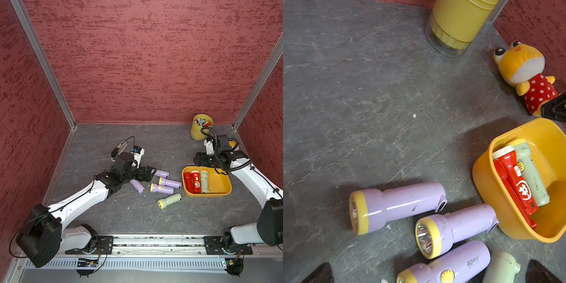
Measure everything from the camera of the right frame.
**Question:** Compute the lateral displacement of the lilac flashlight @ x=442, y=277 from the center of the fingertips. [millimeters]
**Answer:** right: 14 mm

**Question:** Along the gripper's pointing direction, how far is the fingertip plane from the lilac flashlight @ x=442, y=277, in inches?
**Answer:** 2.9 in

